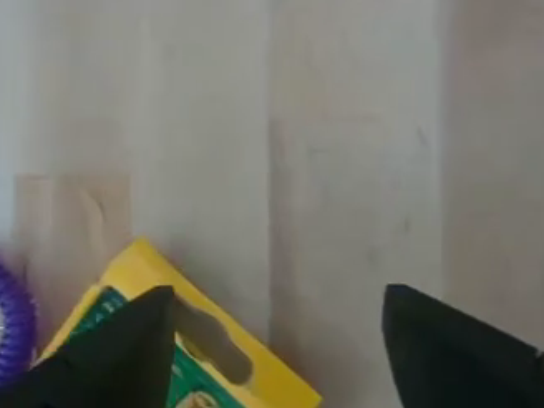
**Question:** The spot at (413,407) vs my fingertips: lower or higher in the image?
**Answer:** Lower.

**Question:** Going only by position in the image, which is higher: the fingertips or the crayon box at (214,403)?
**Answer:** The fingertips.

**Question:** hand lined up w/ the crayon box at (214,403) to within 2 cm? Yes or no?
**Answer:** No.

